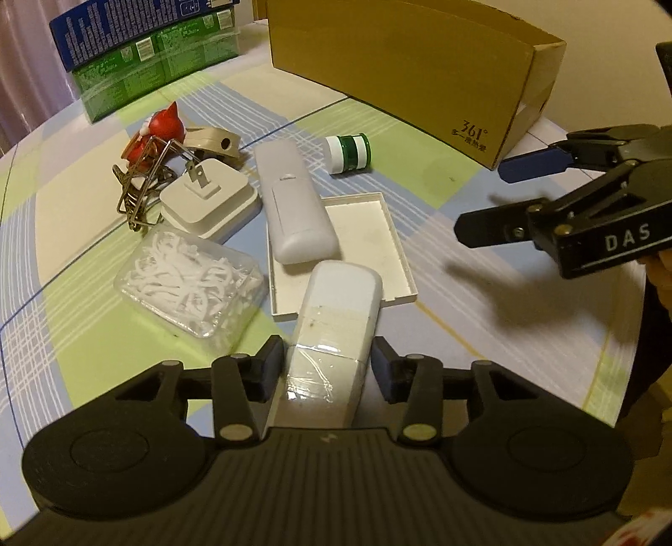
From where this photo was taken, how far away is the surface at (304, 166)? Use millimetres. 234 millimetres
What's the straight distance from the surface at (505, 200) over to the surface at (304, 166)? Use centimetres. 17.6 centimetres
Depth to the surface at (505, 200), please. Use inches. 9.5 inches
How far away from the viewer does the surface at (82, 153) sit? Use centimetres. 29.0 centimetres
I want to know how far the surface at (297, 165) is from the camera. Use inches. 9.2 inches
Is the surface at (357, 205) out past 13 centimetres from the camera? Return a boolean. true
